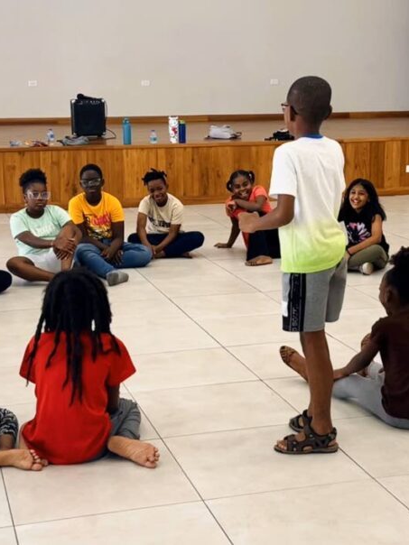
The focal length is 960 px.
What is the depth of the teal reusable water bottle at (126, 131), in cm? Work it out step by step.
Edge pixels: (126, 117), (127, 145)
Real span ≈ 30.9 cm
Span in the image = √((127 − 126)² + (145 − 117)²) = 28 px
Distance from the camera = focal length × real span / span in the image = 960 × 30.9 / 28 = 1059.4 cm
